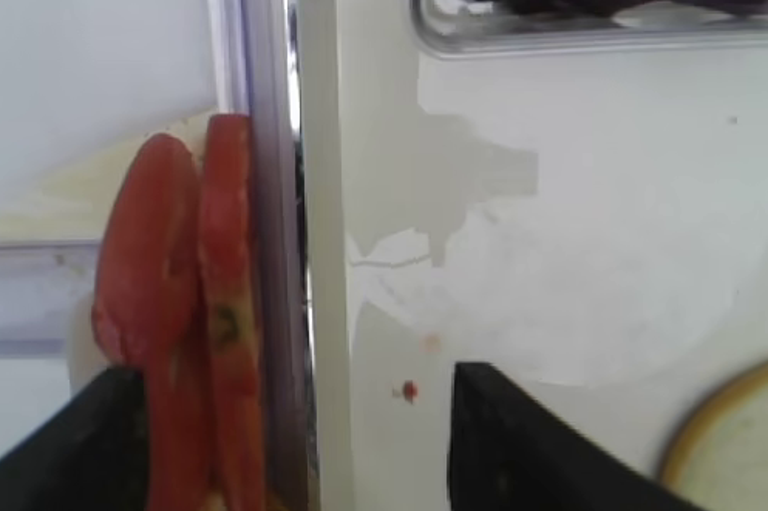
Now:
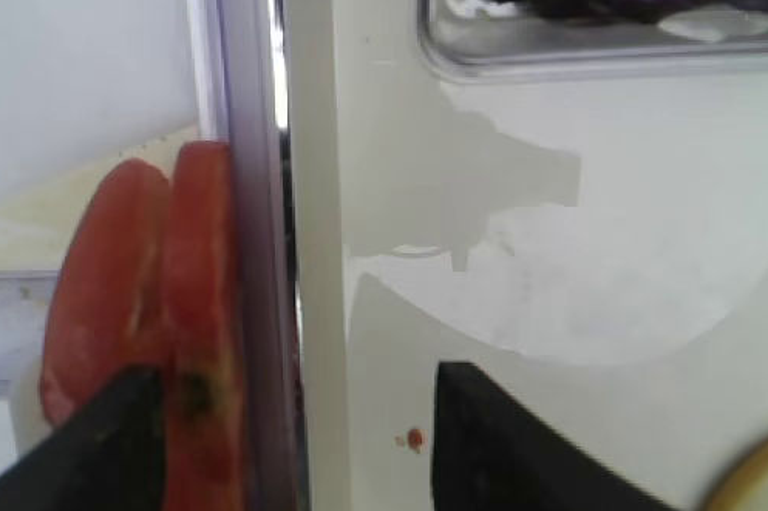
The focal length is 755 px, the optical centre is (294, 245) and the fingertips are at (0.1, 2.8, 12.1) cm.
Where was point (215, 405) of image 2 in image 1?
[241, 333]
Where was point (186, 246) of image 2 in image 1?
[218, 193]
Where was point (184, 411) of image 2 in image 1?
[215, 339]
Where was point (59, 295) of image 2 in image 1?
[107, 241]
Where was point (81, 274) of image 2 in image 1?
[124, 224]
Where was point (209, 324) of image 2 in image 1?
[237, 263]
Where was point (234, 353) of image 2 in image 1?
[253, 299]
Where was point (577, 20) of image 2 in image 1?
[543, 15]
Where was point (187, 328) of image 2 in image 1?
[218, 265]
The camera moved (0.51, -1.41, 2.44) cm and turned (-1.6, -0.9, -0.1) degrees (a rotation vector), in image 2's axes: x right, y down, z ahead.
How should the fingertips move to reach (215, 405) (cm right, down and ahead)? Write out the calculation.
In image 1: (241, 333)
Lens distortion: small
Corrected for the turn = (241, 333) rotated by (1.6, 0.9, 0.1) degrees = (253, 312)
Parallax in y = 312 - 405 = -93 px
Pixels from centre = 312 - 245 = 67 px
Depth = (focal length * move down - pixels from centre * move ahead) / parallax = (755 * (-1.41) - 67 * 2.44) / (-93) = (-1064.55 - 163.48) / (-93) = -1228.03 / (-93) = 13.2 cm
Right of the camera = (x - centre x) * depth / focal length = (215 - 294) * 13.2 / 755 = -1.4 cm
Down from the camera = (y - centre y) * depth / focal length = (405 - 245) * 13.2 / 755 = 2.8 cm
From the fingertips = (right, down, depth) - fingertips = (-1.4, 2.8, 13.2) - (0.1, 2.8, 12.1) = (-1.5, 0.0, 1.1) cm
Between the fingers? maybe
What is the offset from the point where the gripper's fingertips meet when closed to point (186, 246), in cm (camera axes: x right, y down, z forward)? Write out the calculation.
In image 1: (218, 193)
Lens distortion: small
Corrected for the turn = (218, 193) rotated by (1.6, 0.9, 0.1) degrees = (230, 172)
Parallax in y = 172 - 246 = -74 px
Pixels from centre = 172 - 245 = -73 px
Depth = (focal length * move down - pixels from centre * move ahead) / parallax = (755 * (-1.41) - (-73) * 2.44) / (-74) = (-1064.55 - (-178.12)) / (-74) = -886.43 / (-74) = 12.0 cm
Right of the camera = (x - centre x) * depth / focal length = (186 - 294) * 12.0 / 755 = -1.7 cm
Down from the camera = (y - centre y) * depth / focal length = (246 - 245) * 12.0 / 755 = 0.0 cm
From the fingertips = (right, down, depth) - fingertips = (-1.7, 0.0, 12.0) - (0.1, 2.8, 12.1) = (-1.8, -2.8, -0.1) cm
Between the fingers? no
